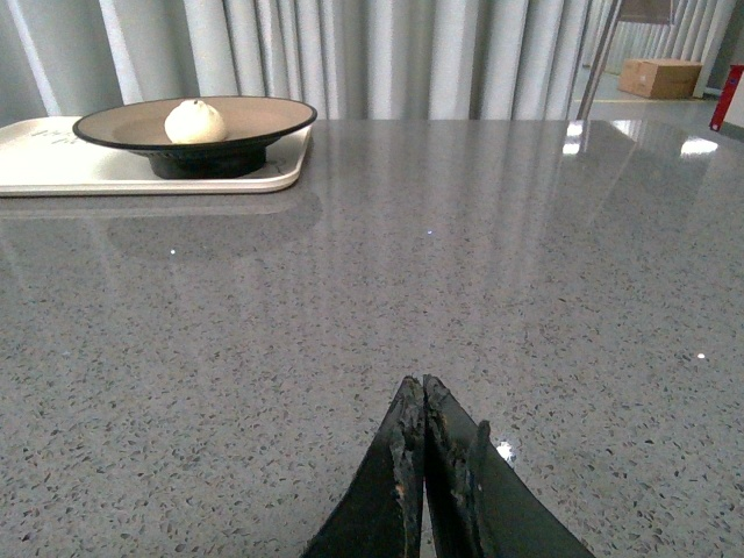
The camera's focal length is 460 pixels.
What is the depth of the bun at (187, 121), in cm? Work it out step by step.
Physical span: about 5.5 cm
Endpoints: (164, 123), (222, 119)
Span in pixels = sqrt((222 - 164)^2 + (123 - 119)^2) = 58 px
Depth = focal length * physical span / span in pixels = 460 * 5.5 / 58 = 43.6 cm
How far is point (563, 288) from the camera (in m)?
0.279
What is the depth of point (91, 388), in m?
0.204
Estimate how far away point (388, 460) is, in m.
0.072
